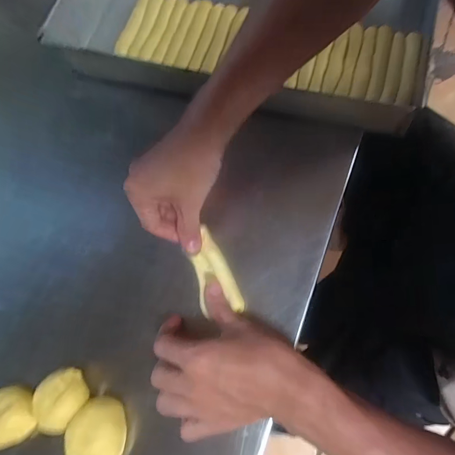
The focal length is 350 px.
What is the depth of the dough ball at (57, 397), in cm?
31.0
